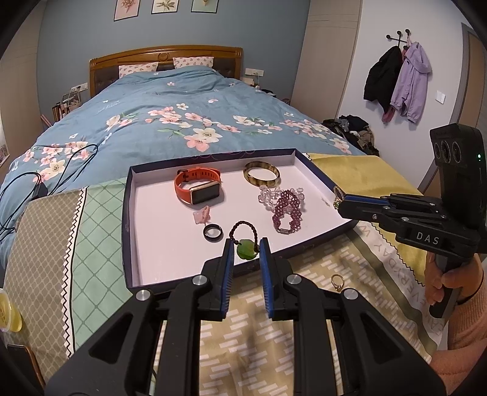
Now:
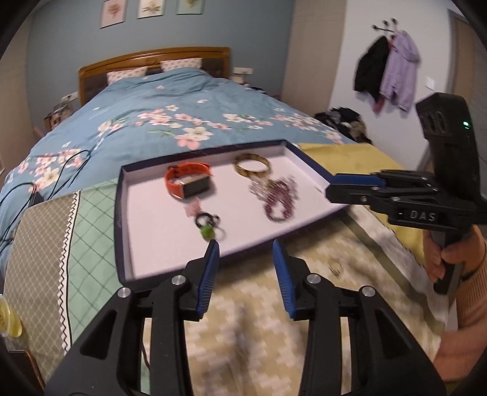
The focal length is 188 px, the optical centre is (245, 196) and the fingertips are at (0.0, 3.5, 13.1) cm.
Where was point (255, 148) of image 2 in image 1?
[265, 156]
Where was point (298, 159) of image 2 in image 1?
[307, 170]
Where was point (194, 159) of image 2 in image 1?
[204, 164]
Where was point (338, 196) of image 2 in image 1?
[350, 212]
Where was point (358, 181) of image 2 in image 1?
[370, 201]
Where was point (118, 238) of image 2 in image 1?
[125, 241]
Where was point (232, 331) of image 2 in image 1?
[235, 339]
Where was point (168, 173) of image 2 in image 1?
[177, 177]
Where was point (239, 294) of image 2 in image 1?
[244, 304]
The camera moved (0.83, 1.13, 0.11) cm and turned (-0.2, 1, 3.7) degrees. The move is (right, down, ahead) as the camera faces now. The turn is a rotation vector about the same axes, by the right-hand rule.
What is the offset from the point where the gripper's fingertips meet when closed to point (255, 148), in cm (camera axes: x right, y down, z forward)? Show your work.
Match in image 1: (265, 156)
Lens distortion: small
Without the rotation = (265, 156) rotated by (0.2, -1, -3.7) degrees = (259, 154)
Parallax in y = 154 - 148 = 6 px, too small to triangulate
Estimated depth ~ 33.2 cm
Right of the camera = (x - centre x) * depth / focal length = (255 - 245) * 33.2 / 188 = 1.8 cm
Down from the camera = (y - centre y) * depth / focal length = (148 - 196) * 33.2 / 188 = -8.5 cm
Offset = (right, down, depth) - fingertips = (1.8, -8.5, 33.2) - (0.0, 3.5, 13.1) = (1.8, -12.0, 20.1) cm
Would the fingertips close on that exact spot? no
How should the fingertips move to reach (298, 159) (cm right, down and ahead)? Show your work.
Match in image 1: (307, 170)
Lens distortion: small
Without the rotation = (307, 170) rotated by (0.2, -1, -3.7) degrees = (302, 166)
Parallax in y = 166 - 159 = 7 px, too small to triangulate
Estimated depth ~ 33.3 cm
Right of the camera ~ 9.8 cm
Down from the camera ~ -6.8 cm
Offset = (right, down, depth) - fingertips = (9.8, -6.8, 33.3) - (0.0, 3.5, 13.1) = (9.8, -10.3, 20.2) cm
Would the fingertips close on that exact spot? no
